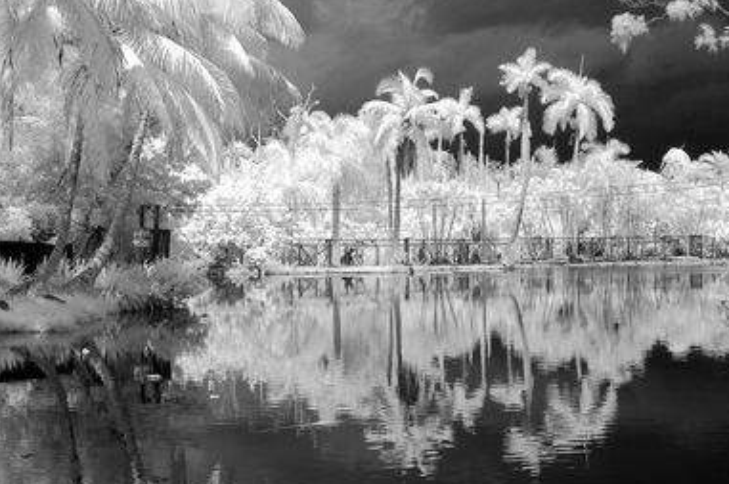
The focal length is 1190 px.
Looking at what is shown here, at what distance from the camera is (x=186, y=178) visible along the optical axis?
38452 mm

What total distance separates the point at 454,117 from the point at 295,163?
10.7 metres

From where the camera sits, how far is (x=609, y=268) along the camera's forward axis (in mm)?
70666

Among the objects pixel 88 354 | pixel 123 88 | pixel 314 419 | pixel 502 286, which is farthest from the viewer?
pixel 502 286

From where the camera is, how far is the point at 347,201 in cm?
7839

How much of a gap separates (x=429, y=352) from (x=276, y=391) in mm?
5480

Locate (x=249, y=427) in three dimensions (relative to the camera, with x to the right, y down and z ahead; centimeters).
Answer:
(-125, 200, 1298)

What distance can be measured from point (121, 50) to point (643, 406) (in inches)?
633

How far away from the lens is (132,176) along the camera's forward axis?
107ft

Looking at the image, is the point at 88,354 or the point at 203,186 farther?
the point at 203,186

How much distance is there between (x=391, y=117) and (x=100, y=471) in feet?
196

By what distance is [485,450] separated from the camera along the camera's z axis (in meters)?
11.6

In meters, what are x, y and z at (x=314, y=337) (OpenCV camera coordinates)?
(-1.01, 1.92, 24.14)

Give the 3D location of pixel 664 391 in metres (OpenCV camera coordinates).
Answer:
(3.83, 1.90, 15.88)

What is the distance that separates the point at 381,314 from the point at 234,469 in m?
20.5

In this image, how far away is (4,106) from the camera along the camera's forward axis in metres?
31.3

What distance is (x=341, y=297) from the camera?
39923 millimetres

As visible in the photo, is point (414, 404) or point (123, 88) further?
point (123, 88)

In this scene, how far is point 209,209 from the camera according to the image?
162 feet

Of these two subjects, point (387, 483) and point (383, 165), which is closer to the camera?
point (387, 483)

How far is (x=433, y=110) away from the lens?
7172 centimetres

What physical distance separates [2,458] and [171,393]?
471cm

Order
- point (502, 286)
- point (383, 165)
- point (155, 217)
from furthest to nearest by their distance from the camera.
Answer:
point (383, 165), point (502, 286), point (155, 217)
